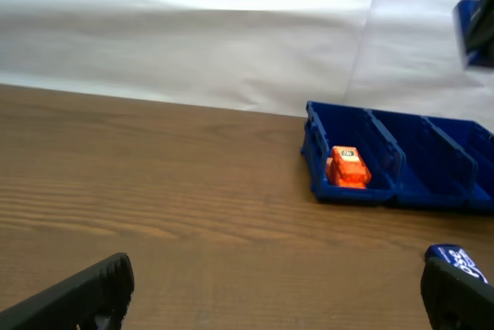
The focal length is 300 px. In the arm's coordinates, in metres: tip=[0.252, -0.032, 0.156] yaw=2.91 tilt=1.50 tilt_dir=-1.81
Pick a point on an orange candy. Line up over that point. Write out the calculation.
Orange candy: at (346, 167)
Spot straight below the gripper: below the image
Error right in the image ≈ 0.097 m
Error up in the image ≈ 0.270 m
Image right, in the arm's axes = (cos(yaw), sin(yaw)) = (cos(2.91), sin(2.91)) = (-0.973, 0.230)
Image up, in the arm's axes = (-sin(yaw), cos(yaw)) = (-0.230, -0.973)
Move = error right × image right + error up × image up = 0.097 × (-0.973, 0.230) + 0.270 × (-0.230, -0.973) = (-0.156, -0.240) m
Goal = tip + move = (0.252, -0.032) + (-0.156, -0.240) = (0.096, -0.272) m
Length of the move = √((-0.156)² + (-0.240)²) = 0.286 m
Lined up already (within 0.02 m)? 0.286 ≥ 0.02, so no
